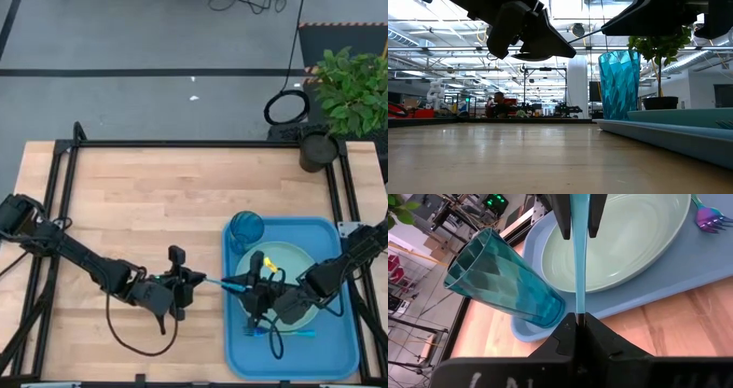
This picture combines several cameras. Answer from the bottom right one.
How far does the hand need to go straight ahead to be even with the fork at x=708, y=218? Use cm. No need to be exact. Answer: Approximately 13 centimeters.
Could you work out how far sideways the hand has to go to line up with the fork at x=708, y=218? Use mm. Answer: Approximately 166 millimeters right.
